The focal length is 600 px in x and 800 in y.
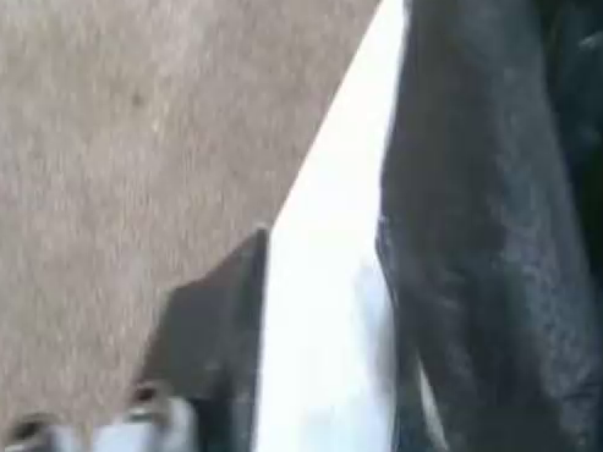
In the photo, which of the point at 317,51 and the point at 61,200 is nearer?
the point at 61,200

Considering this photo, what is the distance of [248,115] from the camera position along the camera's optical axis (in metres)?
0.40

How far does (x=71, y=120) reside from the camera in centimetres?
36.4

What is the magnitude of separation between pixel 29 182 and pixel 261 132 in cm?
14.4

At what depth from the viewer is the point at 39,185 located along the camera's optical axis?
34.9cm

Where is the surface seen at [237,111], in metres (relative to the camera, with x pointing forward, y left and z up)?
(0.403, 0.042, 0.058)

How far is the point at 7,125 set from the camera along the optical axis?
13.82 inches

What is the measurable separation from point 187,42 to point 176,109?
3.9 cm

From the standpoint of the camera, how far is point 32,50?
366mm

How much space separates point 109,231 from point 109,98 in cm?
6.6

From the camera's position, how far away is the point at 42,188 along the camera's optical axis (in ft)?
1.15

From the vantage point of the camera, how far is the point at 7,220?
1.112 ft

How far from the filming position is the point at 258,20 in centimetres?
42.5

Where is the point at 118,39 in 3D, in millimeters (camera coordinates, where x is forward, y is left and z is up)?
(386, 117, 90)

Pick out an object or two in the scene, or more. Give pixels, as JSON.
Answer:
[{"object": "trash bin", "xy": [328, 293]}, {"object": "trash bag", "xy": [488, 183]}]

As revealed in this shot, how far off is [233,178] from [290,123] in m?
0.05
